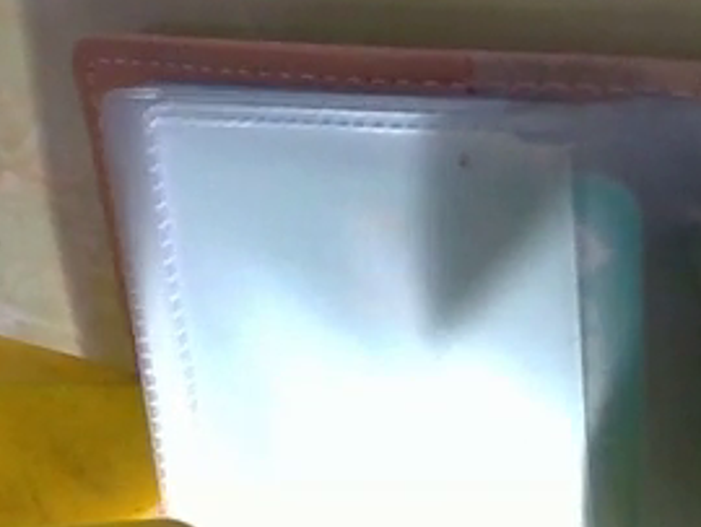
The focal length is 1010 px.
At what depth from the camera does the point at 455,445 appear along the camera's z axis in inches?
4.07

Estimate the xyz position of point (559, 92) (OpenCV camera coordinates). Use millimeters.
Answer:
(18, -15, 88)

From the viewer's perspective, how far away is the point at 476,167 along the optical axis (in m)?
0.091

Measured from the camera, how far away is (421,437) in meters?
0.106

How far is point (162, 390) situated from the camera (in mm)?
128

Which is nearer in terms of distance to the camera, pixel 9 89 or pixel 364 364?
pixel 364 364

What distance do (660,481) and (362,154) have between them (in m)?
0.042

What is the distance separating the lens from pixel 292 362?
112mm

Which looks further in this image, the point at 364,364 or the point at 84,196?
the point at 84,196

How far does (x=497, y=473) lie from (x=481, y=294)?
0.019 meters

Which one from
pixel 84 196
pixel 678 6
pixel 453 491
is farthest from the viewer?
pixel 84 196

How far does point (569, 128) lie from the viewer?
8.6 centimetres

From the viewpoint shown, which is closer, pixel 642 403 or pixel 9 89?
pixel 642 403

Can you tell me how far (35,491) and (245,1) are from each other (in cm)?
6.9

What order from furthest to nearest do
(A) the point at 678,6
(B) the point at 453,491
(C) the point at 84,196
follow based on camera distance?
(C) the point at 84,196 > (B) the point at 453,491 > (A) the point at 678,6

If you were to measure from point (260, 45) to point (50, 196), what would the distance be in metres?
0.052

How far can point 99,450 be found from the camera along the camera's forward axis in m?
0.141

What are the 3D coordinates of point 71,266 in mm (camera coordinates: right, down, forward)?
(-39, 0, 153)

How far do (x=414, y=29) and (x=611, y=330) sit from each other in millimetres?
36

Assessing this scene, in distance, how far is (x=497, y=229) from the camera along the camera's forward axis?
92 millimetres

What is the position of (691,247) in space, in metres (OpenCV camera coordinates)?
(0.029, -0.001, 0.082)

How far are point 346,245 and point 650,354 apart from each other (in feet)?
0.106

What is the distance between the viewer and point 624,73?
85 mm
